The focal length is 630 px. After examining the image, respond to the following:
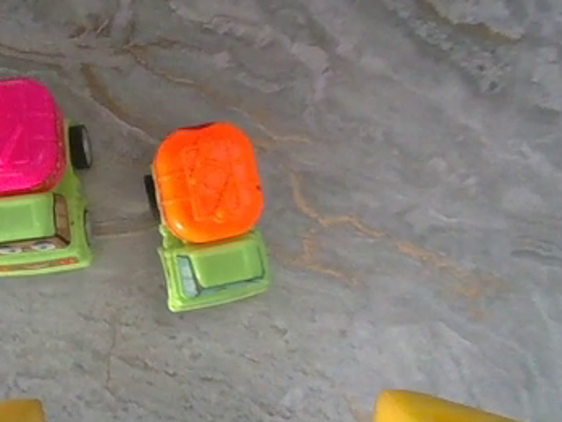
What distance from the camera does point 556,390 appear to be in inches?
8.02

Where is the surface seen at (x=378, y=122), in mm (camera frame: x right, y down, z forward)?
(30, -28, 198)

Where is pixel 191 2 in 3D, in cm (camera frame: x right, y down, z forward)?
(-2.8, -6.4, 19.1)

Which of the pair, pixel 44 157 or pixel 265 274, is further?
pixel 265 274

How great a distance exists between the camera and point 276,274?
7.55 inches

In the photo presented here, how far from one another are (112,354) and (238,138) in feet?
0.251

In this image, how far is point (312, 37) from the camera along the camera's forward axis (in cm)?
19.6

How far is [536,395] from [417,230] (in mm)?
61

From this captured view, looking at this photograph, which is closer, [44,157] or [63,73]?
[44,157]

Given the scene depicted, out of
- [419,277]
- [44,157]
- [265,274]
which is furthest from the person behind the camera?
[419,277]

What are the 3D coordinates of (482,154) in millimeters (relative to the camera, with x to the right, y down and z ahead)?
(62, -18, 203)

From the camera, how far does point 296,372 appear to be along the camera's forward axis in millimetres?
192

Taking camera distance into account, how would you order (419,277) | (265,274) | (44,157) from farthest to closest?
(419,277), (265,274), (44,157)

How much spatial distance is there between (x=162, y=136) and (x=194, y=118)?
0.011 meters

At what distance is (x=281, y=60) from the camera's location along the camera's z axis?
19.4 cm

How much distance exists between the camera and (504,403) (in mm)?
201

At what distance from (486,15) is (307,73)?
0.061m

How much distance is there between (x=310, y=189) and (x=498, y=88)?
6.8 centimetres

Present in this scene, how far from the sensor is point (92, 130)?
0.606 ft

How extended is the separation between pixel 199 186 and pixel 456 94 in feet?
0.308

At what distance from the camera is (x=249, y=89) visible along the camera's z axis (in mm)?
193

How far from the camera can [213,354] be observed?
188mm

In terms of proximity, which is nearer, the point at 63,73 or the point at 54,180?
the point at 54,180
